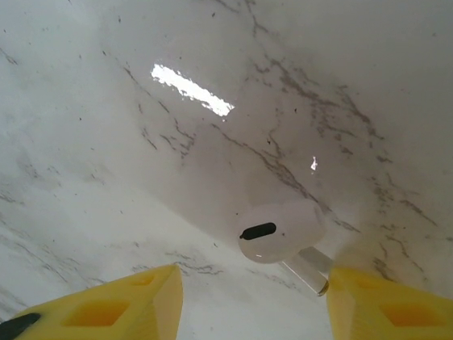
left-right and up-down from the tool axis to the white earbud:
right 0.4 cm and up 2.3 cm
